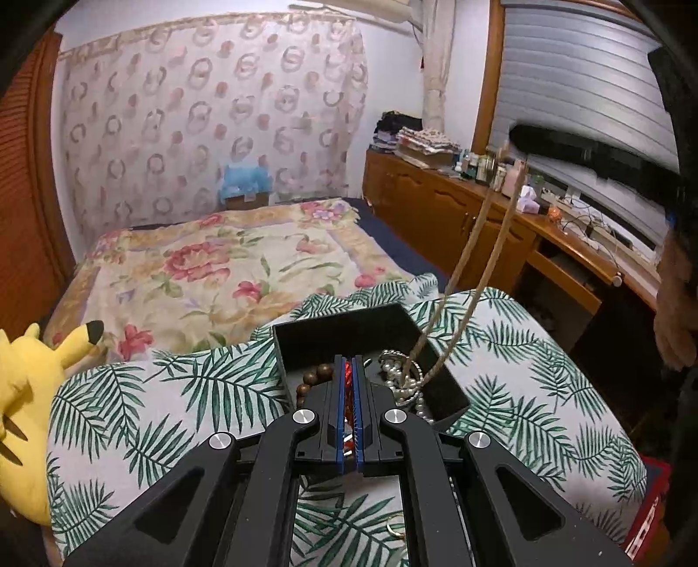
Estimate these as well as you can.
Tell me the distance from the viewpoint to pixel 325,148. Use cm.
Answer:
I'd estimate 180 centimetres.
From this vantage point, how far off is pixel 520,257 in cm?
Answer:
Somewhere near 108 centimetres.
how far away is pixel 519,103 from the camera in this shot
Use cm.
Answer:
That's 113 centimetres.
Depth to pixel 390,375, please. Use cm.
Answer:
About 25 centimetres.
what is distance between pixel 390,375 and pixel 254,198
Use cm.
Answer:
It comes to 172 centimetres.
How distant is pixel 484,148 from pixel 541,295 in cm?
Answer:
I get 109 centimetres.
